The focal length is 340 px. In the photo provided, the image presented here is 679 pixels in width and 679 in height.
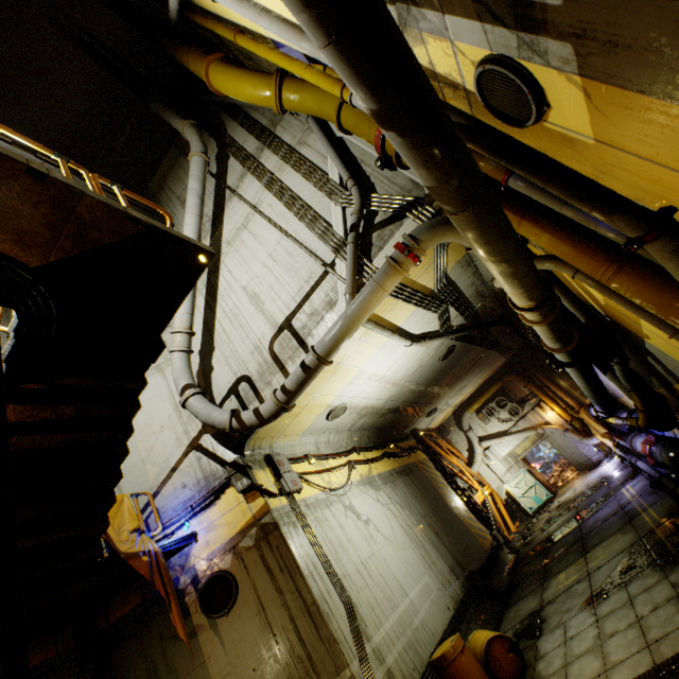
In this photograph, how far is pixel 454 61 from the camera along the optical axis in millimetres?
3619

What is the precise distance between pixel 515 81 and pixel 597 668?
27.0 ft

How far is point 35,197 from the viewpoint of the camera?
407cm

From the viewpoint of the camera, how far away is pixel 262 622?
22.9ft

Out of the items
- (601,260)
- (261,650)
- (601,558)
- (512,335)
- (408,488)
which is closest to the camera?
(601,260)

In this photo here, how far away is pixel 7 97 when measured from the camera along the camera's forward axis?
21641 mm

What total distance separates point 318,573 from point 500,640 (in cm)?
389

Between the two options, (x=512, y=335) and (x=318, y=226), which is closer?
(x=318, y=226)

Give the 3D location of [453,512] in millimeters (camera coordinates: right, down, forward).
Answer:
(4958, 7540, 14758)

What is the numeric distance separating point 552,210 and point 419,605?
389 inches

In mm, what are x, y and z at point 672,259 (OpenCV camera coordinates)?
(3033, -730, 3096)

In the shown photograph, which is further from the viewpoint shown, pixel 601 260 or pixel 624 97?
pixel 601 260

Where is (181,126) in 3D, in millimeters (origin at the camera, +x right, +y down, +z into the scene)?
(-5043, -6809, 10867)

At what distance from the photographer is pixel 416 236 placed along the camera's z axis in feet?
21.7

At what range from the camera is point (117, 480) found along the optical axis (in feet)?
20.5

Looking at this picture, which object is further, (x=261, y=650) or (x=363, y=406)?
(x=363, y=406)

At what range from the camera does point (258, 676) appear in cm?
653

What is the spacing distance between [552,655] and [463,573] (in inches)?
213

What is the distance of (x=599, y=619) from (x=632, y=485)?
7049 mm

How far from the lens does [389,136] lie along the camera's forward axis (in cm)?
292

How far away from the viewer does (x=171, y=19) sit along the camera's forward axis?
391 inches

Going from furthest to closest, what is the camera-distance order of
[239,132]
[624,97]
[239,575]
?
1. [239,132]
2. [239,575]
3. [624,97]

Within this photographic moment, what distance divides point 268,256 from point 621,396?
1463cm
